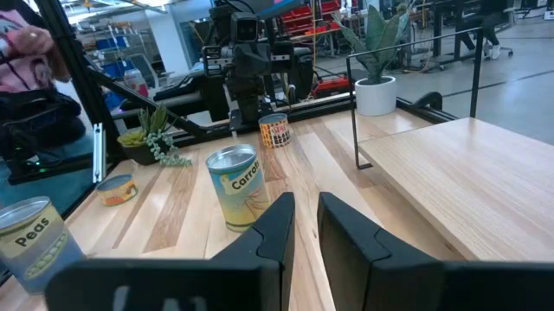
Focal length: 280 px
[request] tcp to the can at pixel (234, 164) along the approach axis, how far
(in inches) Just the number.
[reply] 9
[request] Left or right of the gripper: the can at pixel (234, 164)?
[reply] left
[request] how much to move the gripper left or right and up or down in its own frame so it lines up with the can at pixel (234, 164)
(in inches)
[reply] left by 3, down by 3
